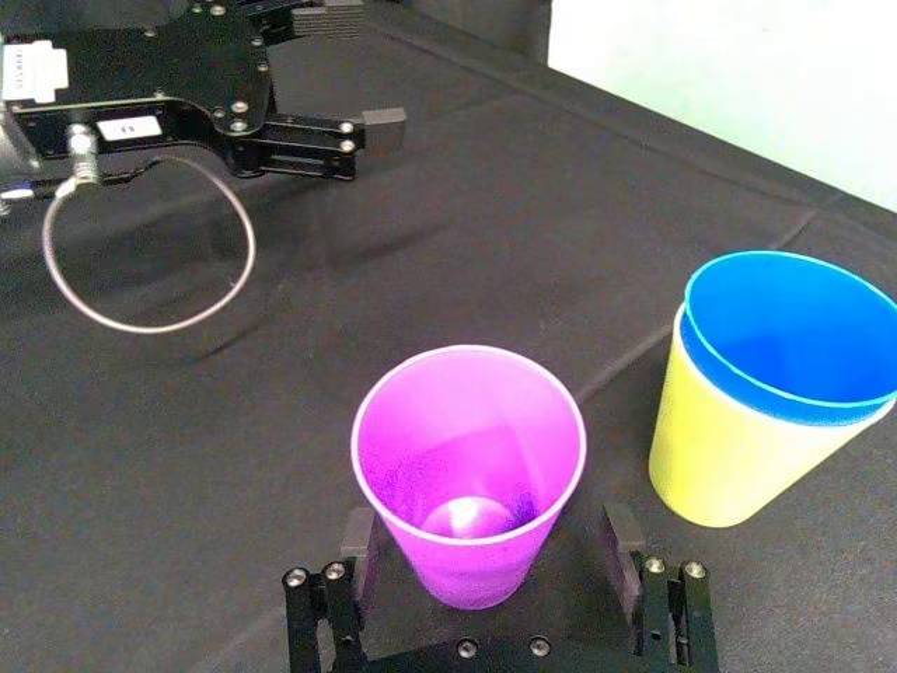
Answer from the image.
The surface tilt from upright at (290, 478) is 90°.
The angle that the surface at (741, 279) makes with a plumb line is 6°.
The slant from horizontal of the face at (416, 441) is 83°.
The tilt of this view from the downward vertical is 43°.
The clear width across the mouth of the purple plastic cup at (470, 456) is 58 millimetres.
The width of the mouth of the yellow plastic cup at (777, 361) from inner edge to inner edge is 58 millimetres.
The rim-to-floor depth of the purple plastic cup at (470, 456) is 80 millimetres.
